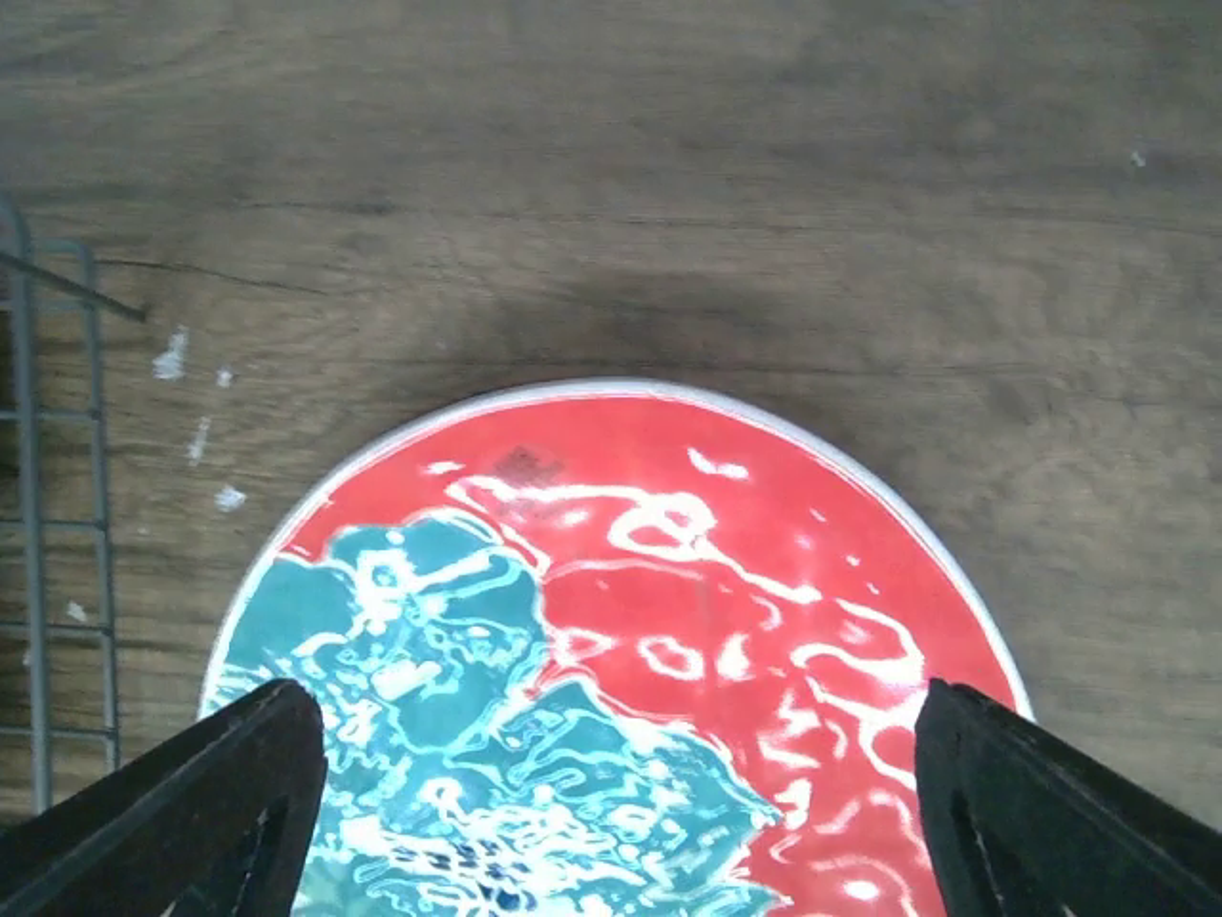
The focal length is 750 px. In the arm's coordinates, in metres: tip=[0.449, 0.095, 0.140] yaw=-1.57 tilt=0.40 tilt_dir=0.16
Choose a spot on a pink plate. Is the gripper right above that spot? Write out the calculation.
Pink plate: pixel (625, 619)
Going straight down, the gripper lands at: (645, 574)
Gap right in the picture ≈ -0.006 m
Gap up in the picture ≈ -0.012 m
Picture right, in the arm's axes = (cos(yaw), sin(yaw)) = (cos(-1.57), sin(-1.57)) = (0.001, -1.000)
Picture up, in the arm's axes = (-sin(yaw), cos(yaw)) = (1.000, 0.001)
Move = gap right * picture right + gap up * picture up = -0.006 * (0.001, -1.000) + (-0.012) * (1.000, 0.001) = (-0.012, 0.006) m
Goal = tip + move = (0.449, 0.095) + (-0.012, 0.006) = (0.437, 0.101) m
Distance to move = sqrt((-0.012)^2 + 0.006^2) = 0.013 m
Lined up (within 0.02 m)? 0.013 < 0.02, so yes
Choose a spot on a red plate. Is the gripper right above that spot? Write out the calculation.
Red plate: pixel (749, 600)
Going straight down, the gripper lands at: (645, 574)
Gap right in the picture ≈ 0.026 m
Gap up in the picture ≈ -0.006 m
Picture right, in the arm's axes = (cos(yaw), sin(yaw)) = (cos(-1.57), sin(-1.57)) = (0.001, -1.000)
Picture up, in the arm's axes = (-sin(yaw), cos(yaw)) = (1.000, 0.001)
Move = gap right * picture right + gap up * picture up = 0.026 * (0.001, -1.000) + (-0.006) * (1.000, 0.001) = (-0.006, -0.026) m
Goal = tip + move = (0.449, 0.095) + (-0.006, -0.026) = (0.443, 0.069) m
Distance to move = sqrt((-0.006)^2 + (-0.026)^2) = 0.027 m
Lined up (within 0.02 m)? 0.027 >= 0.02, so no
